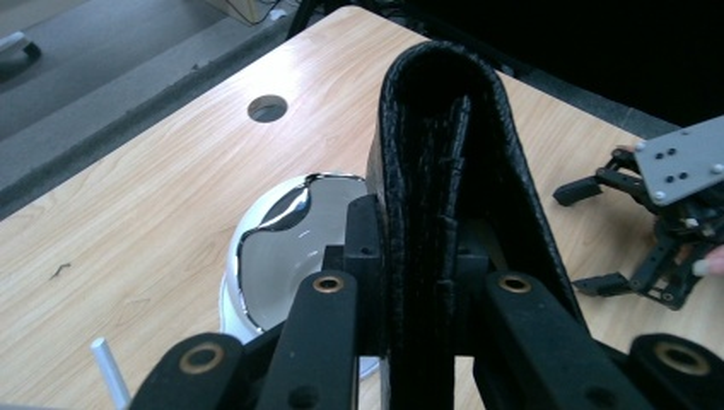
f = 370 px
Prompt: Who is nearer to the camera, the spot at <86, 199> or the spot at <661, 65>? Reply in plain English.
Response: The spot at <86, 199> and the spot at <661, 65> differ in depth, and the closer of them is the spot at <86, 199>.

Prompt: Where in the image can you see the dish?
Response: <286, 248>

Prompt: What's the depth to the spot at <67, 340> in centimeters? Reply in plain English.
Response: As far as I can tell, the spot at <67, 340> is 31.1cm from the camera.

